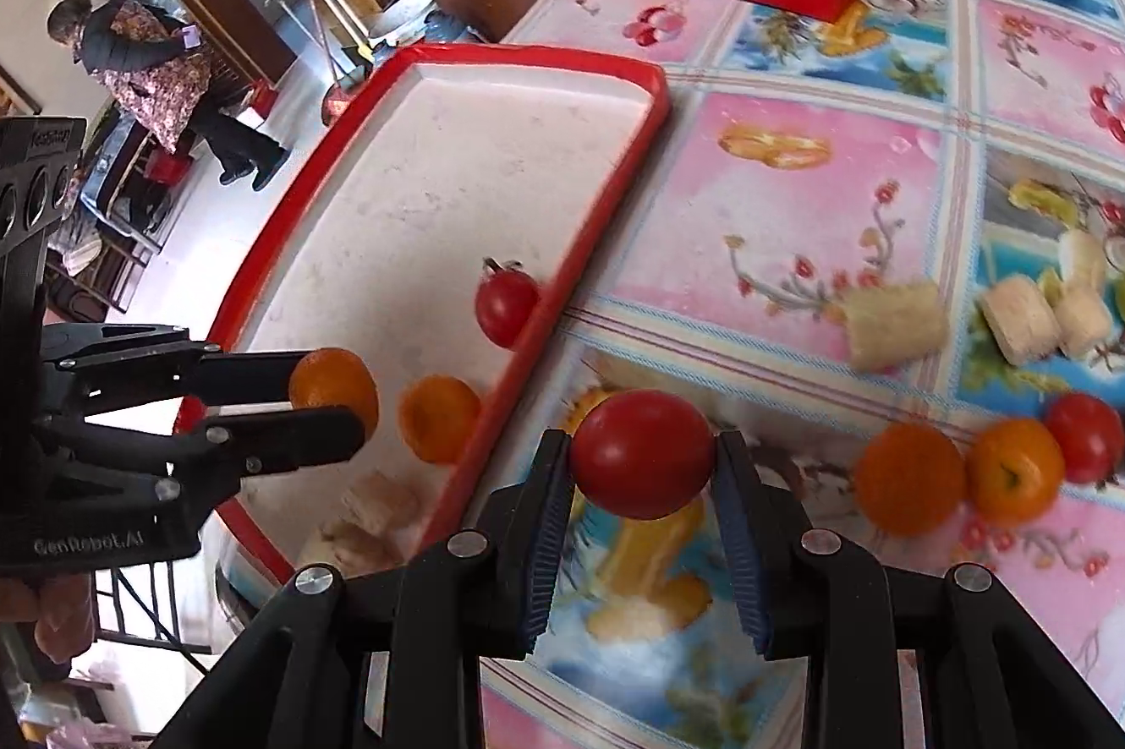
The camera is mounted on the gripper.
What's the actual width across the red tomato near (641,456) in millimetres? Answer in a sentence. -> It measures about 31 millimeters.
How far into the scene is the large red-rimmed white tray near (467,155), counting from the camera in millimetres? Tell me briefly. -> 273 millimeters.
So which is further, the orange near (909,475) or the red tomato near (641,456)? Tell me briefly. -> the orange
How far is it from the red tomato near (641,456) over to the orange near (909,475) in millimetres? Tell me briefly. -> Around 86 millimeters, point to point.
